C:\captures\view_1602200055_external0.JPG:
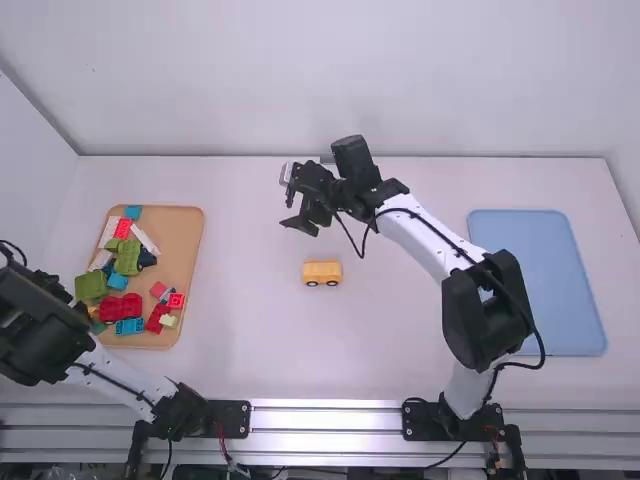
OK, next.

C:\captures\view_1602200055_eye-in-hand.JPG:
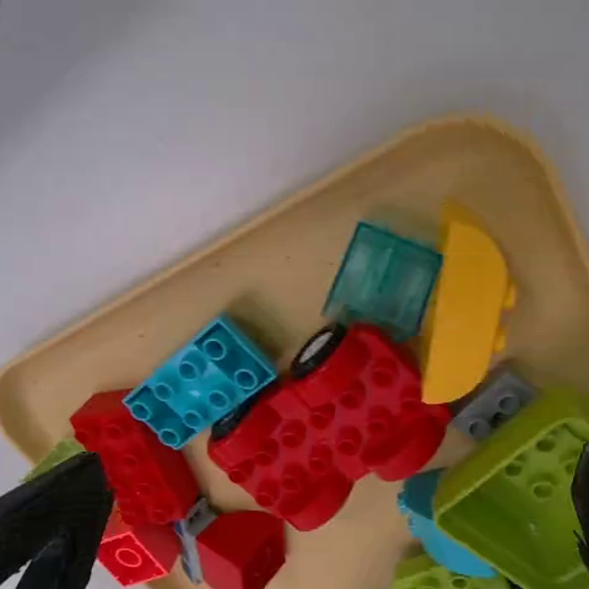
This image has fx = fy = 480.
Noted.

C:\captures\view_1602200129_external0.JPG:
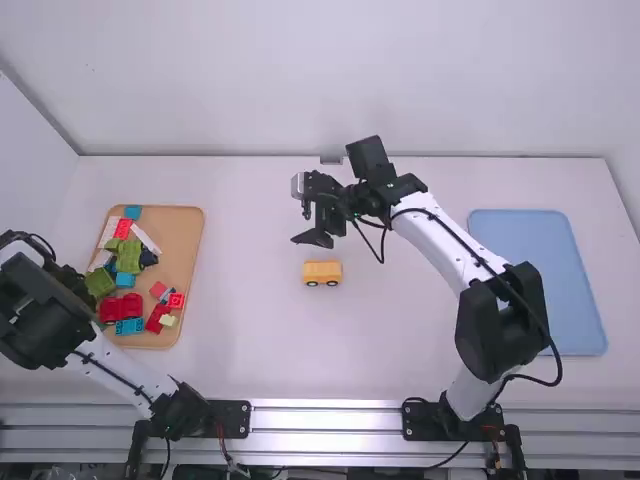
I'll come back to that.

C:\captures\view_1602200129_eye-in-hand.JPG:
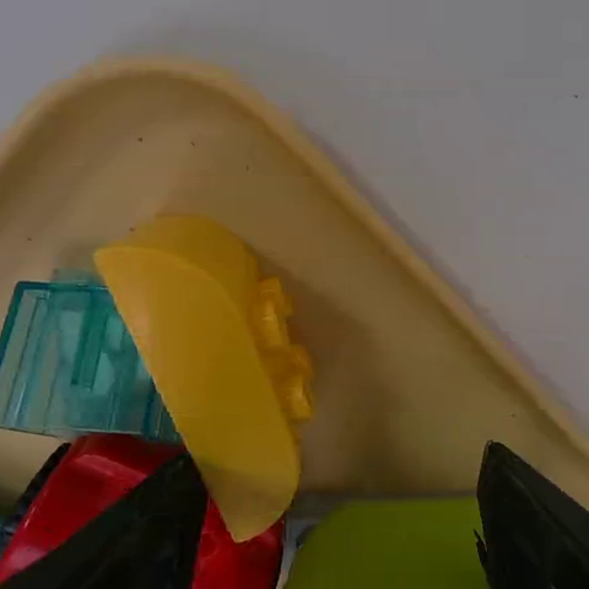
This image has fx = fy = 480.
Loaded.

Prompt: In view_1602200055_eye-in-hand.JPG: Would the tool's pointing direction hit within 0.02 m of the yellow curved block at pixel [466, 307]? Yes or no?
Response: no

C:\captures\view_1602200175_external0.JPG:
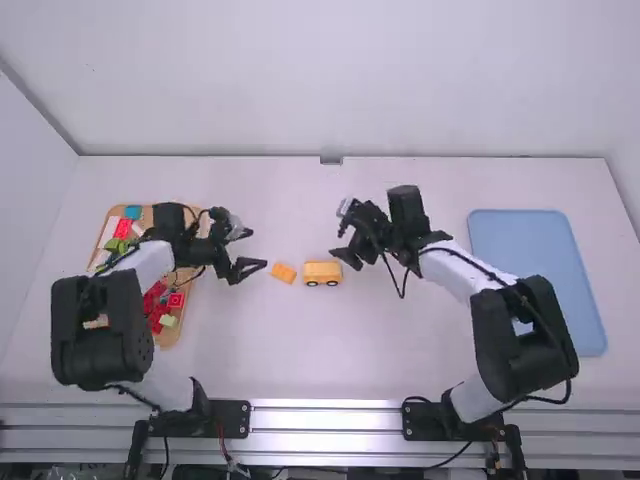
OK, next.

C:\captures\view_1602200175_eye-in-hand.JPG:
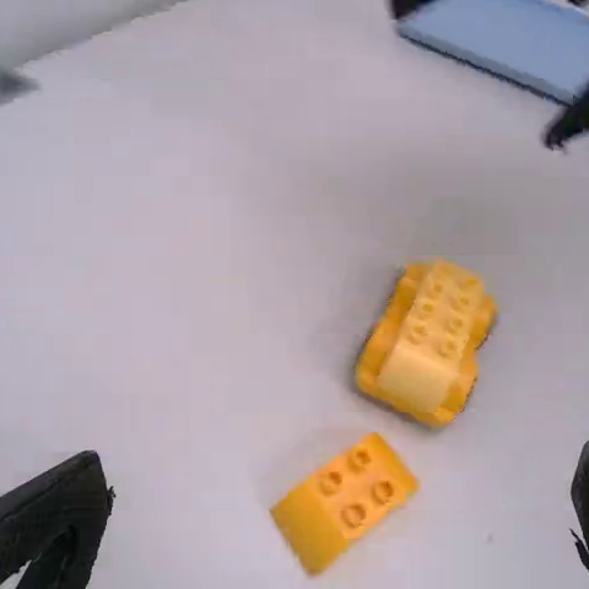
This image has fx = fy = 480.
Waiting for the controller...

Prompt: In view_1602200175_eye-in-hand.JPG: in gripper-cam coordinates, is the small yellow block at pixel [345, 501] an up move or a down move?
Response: down

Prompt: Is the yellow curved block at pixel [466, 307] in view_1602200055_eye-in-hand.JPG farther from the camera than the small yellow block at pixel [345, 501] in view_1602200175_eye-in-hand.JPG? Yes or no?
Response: no

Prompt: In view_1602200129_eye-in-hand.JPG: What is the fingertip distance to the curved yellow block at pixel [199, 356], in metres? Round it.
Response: roughly 0.04 m

